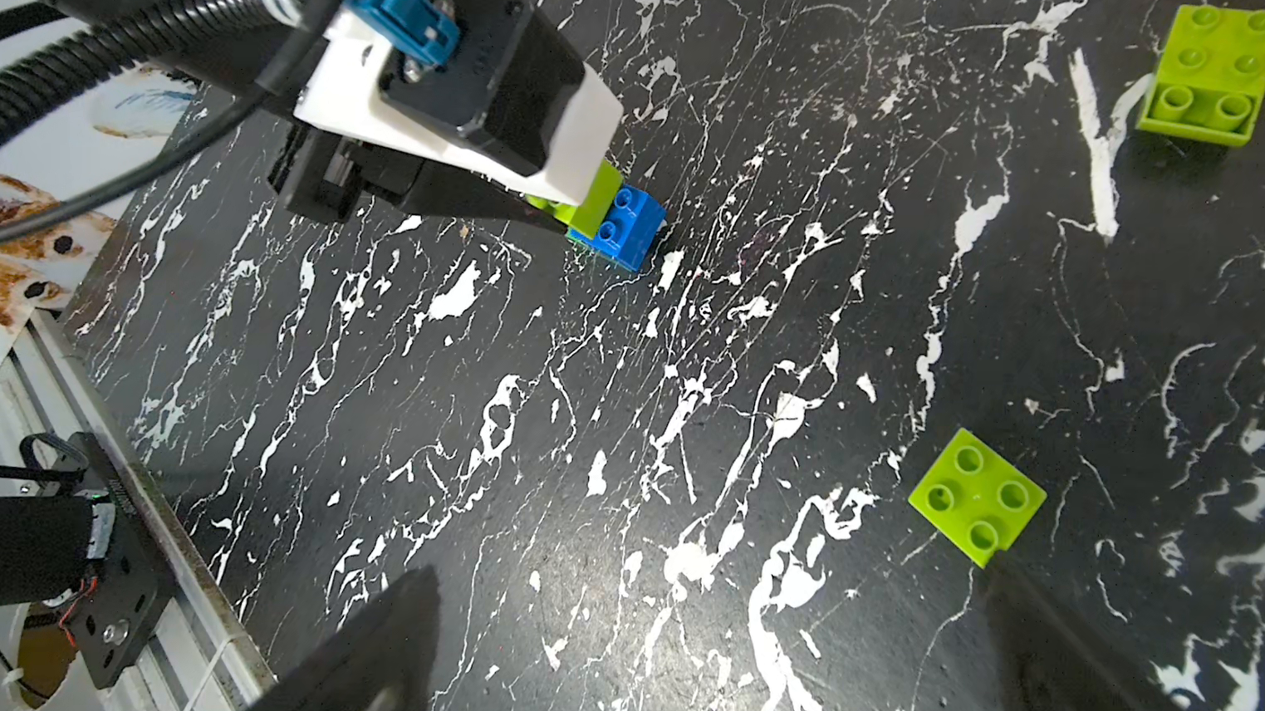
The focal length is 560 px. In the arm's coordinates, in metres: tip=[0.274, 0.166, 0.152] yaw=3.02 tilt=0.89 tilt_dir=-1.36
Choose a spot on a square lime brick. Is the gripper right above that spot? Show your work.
Square lime brick: pixel (978, 499)
Where the gripper would land: (854, 549)
Gap right in the picture ≈ 0.046 m
Gap up in the picture ≈ 0.017 m
Picture right, in the arm's axes = (cos(yaw), sin(yaw)) = (cos(3.02), sin(3.02)) = (-0.993, 0.121)
Picture up, in the arm's axes = (-sin(yaw), cos(yaw)) = (-0.121, -0.993)
Move = gap right · picture right + gap up · picture up = 0.046 · (-0.993, 0.121) + 0.017 · (-0.121, -0.993) = (-0.048, -0.011) m
Target = tip + move = (0.274, 0.166) + (-0.048, -0.011) = (0.226, 0.155) m
Distance to move = √((-0.048)² + (-0.011)²) = 0.049 m
Lined up (within 0.02 m)? 0.049 ≥ 0.02, so no
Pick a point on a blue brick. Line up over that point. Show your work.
Blue brick: pixel (624, 240)
Where the gripper would land: (854, 549)
Gap right in the picture ≈ -0.090 m
Gap up in the picture ≈ 0.121 m
Picture right, in the arm's axes = (cos(yaw), sin(yaw)) = (cos(3.02), sin(3.02)) = (-0.993, 0.121)
Picture up, in the arm's axes = (-sin(yaw), cos(yaw)) = (-0.121, -0.993)
Move = gap right · picture right + gap up · picture up = -0.090 · (-0.993, 0.121) + 0.121 · (-0.121, -0.993) = (0.075, -0.131) m
Target = tip + move = (0.274, 0.166) + (0.075, -0.131) = (0.349, 0.035) m
Distance to move = √(0.075² + (-0.131)²) = 0.151 m
Already lined up (within 0.02 m)? 0.151 ≥ 0.02, so no
